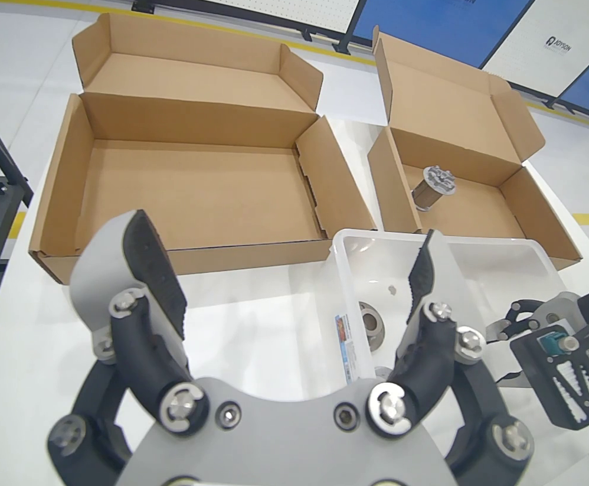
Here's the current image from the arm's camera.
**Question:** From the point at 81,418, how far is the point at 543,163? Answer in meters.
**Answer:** 2.800

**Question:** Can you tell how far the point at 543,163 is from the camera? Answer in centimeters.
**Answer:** 204.0

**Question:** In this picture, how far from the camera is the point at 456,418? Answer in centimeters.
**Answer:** 32.6

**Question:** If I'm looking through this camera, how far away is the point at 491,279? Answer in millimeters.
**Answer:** 407

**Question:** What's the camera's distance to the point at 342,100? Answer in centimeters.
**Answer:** 159.2

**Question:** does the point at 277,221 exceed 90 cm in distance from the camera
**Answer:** no

